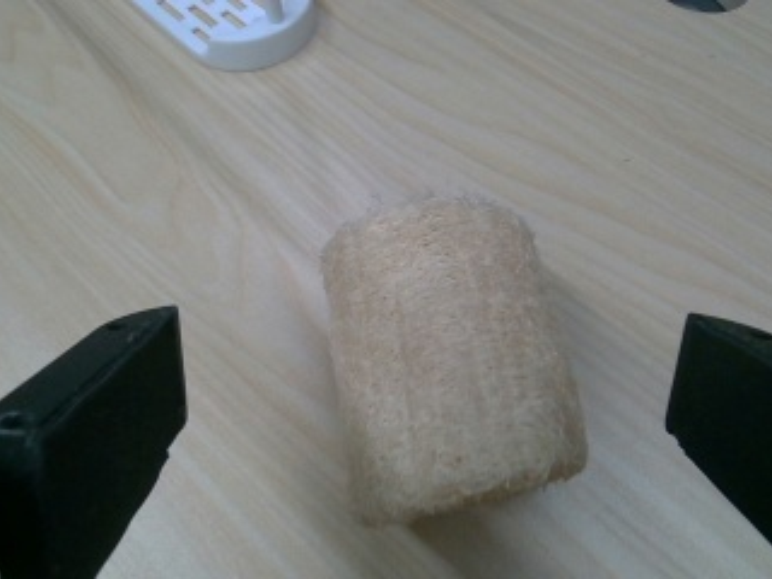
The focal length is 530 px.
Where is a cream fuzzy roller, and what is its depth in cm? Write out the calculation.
Position in the image: (457, 389)
Endpoints: (407, 206), (477, 499)
Apparent size = sqrt((477 - 407)^2 + (499 - 206)^2) = 301 px
Actual size: about 7.1 cm
Depth = focal length * actual size / apparent size = 530 * 7.1 / 301 = 12.5 cm
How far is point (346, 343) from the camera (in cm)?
13.3
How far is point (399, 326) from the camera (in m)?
0.124
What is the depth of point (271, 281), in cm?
19.4
